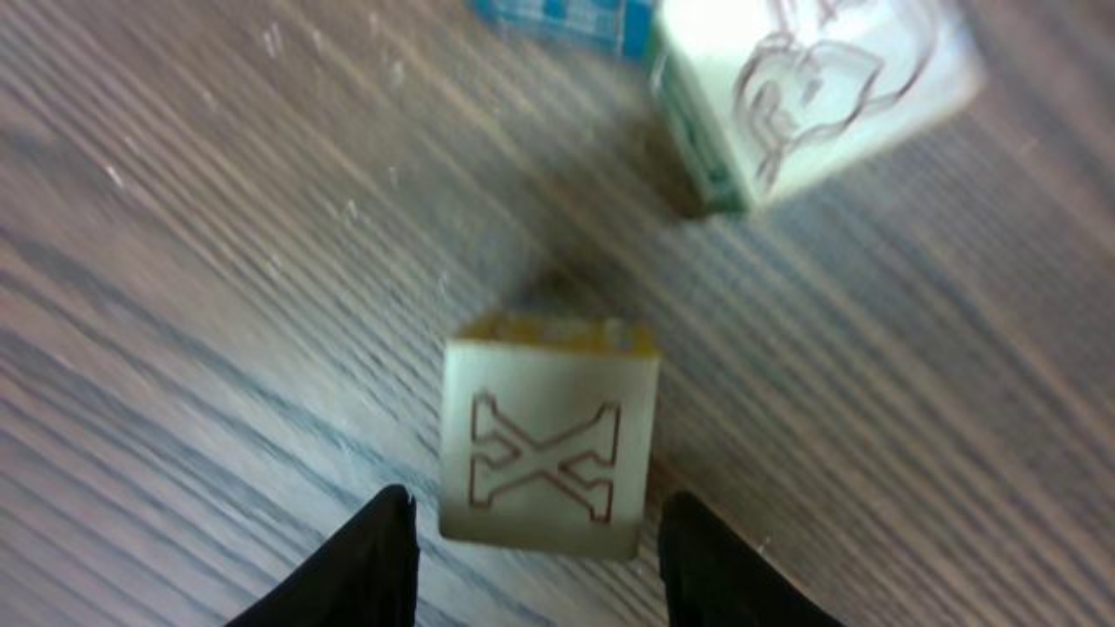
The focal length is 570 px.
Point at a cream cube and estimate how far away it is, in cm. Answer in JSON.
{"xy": [551, 380], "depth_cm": 8.0}
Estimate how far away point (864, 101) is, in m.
0.069
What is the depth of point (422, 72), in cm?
10.3
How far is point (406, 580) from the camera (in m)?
0.085
